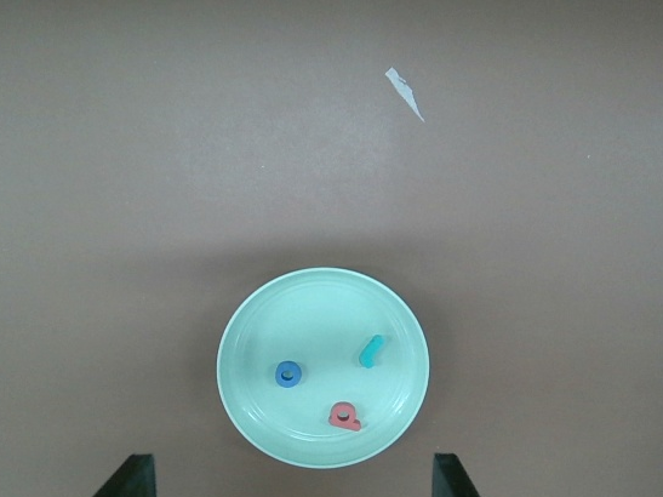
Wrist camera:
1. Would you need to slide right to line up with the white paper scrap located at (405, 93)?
yes
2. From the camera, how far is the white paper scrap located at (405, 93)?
422 millimetres
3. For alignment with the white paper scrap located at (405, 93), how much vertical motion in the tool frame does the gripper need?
up: 212 millimetres
